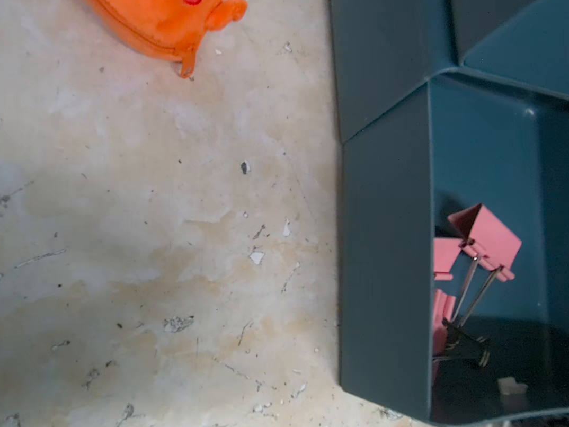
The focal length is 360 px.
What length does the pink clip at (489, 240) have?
~48 millimeters.

